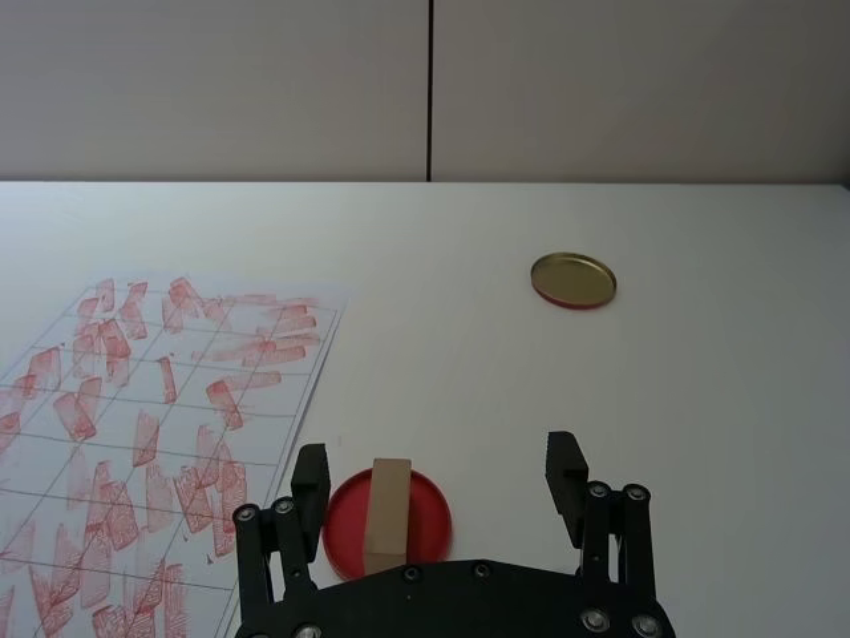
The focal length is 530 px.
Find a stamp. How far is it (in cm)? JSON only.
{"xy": [391, 512], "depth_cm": 23.5}
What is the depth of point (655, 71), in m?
0.46
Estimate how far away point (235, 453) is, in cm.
29.9
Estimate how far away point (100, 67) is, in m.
0.44
